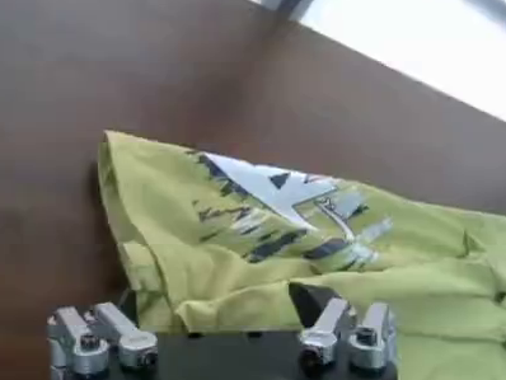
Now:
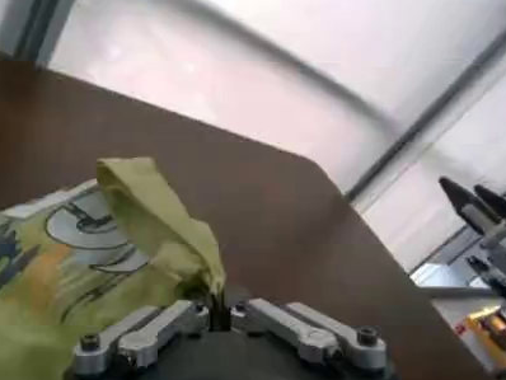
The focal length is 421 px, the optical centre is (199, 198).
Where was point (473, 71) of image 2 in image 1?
out of view
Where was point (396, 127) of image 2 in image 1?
out of view
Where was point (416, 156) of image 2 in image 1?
out of view
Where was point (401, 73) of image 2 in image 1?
out of view
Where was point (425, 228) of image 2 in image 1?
out of view
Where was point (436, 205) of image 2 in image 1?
out of view
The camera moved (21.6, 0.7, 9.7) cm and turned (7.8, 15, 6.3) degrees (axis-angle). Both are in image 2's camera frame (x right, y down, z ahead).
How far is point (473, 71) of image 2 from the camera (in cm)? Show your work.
In image 1: out of view, so can't triangulate
Depth by eye ≈ 137.6 cm
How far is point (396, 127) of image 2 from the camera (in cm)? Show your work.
In image 1: out of view, so can't triangulate
Depth by eye ≈ 142.5 cm
